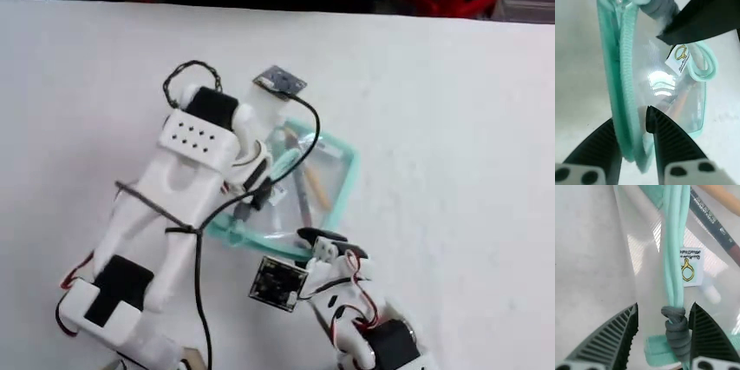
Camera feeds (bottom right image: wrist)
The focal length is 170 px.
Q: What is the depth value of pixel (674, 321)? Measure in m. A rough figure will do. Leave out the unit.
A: 0.13
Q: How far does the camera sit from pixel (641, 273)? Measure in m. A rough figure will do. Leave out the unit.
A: 0.21
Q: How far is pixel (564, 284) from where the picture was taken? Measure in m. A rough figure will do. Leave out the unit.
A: 0.22
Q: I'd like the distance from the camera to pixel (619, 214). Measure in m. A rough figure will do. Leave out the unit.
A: 0.18
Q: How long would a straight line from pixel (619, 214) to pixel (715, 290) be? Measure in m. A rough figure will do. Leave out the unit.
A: 0.13
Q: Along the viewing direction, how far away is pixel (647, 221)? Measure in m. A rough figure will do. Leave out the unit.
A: 0.18
